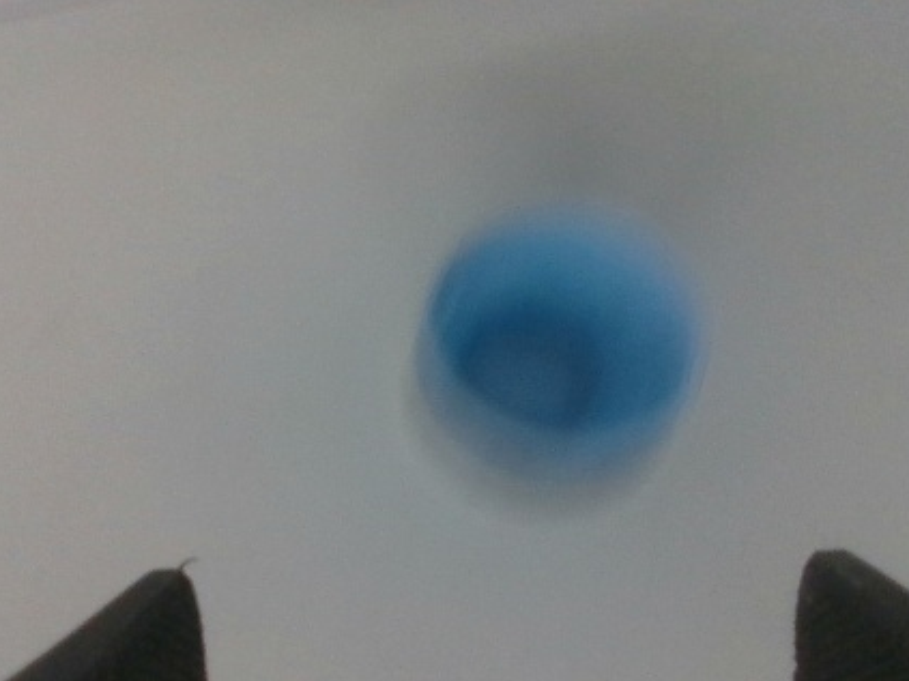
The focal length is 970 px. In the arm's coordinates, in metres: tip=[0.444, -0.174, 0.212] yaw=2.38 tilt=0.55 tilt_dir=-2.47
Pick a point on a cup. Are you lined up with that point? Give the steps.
Cup: pixel (559, 359)
Spot straight below the gripper: (445, 574)
Error right in the picture ≈ 0.041 m
Error up in the picture ≈ 0.069 m
Picture right, in the arm's axes = (cos(yaw), sin(yaw)) = (cos(2.38), sin(2.38)) = (-0.724, 0.690)
Picture up, in the arm's axes = (-sin(yaw), cos(yaw)) = (-0.690, -0.724)
Move = error right × picture right + error up × picture up = 0.041 × (-0.724, 0.690) + 0.069 × (-0.690, -0.724) = (-0.077, -0.022) m
Goal = tip + move = (0.444, -0.174) + (-0.077, -0.022) = (0.367, -0.196) m
Distance to move = √((-0.077)² + (-0.022)²) = 0.080 m
Lined up (within 0.02 m)? 0.080 ≥ 0.02, so no
